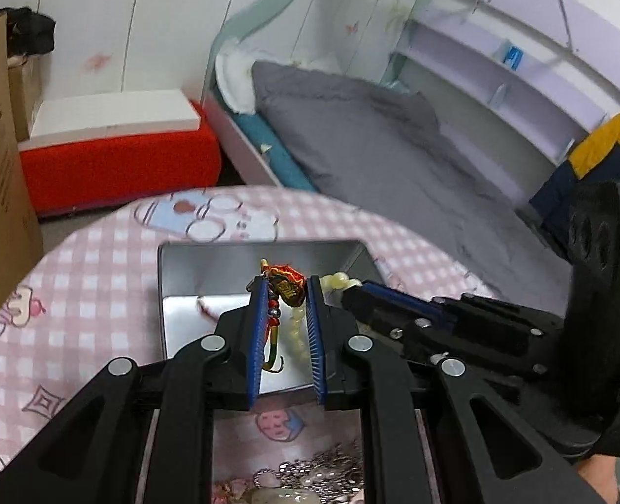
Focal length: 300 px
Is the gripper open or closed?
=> Partly closed, around an object
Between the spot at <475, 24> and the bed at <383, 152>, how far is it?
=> 1.131 metres
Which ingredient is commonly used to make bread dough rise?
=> Yeast
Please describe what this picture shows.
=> A black gripper is positioned over a grey rectangular container on a table with a pink checked cloth, with a bed, a red seat and wall shelves in the background.
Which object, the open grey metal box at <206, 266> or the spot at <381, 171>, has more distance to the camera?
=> The spot at <381, 171>
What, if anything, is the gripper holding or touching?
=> A red and gold beaded ornament
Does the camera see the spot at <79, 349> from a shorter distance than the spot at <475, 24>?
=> Yes
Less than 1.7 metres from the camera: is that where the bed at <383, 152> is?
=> Yes
